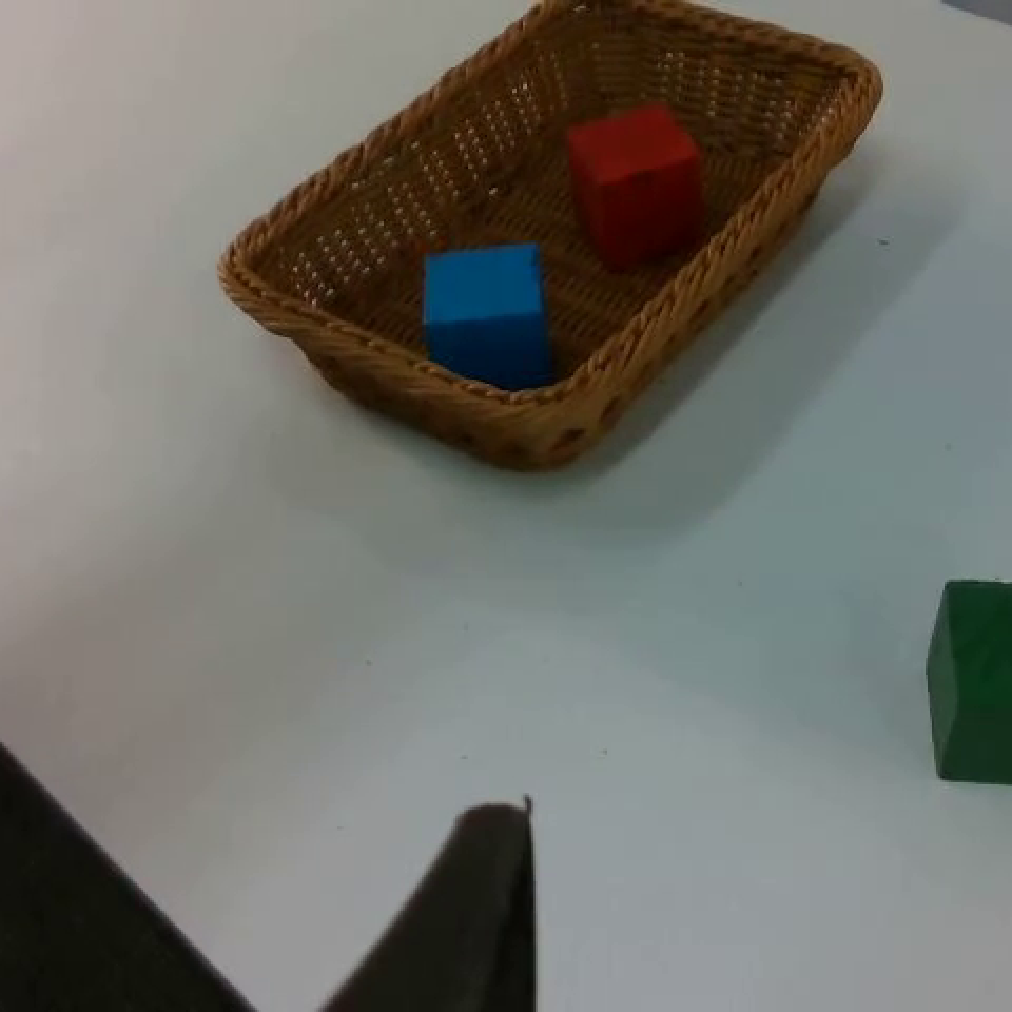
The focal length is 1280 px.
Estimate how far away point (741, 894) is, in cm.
41.4
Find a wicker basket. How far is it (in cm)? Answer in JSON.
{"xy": [466, 169], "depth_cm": 64.4}
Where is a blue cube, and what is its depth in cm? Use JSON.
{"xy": [485, 315], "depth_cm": 51.7}
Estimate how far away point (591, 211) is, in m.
0.600
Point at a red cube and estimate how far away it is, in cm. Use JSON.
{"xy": [635, 159], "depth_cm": 58.3}
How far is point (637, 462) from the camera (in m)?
0.544
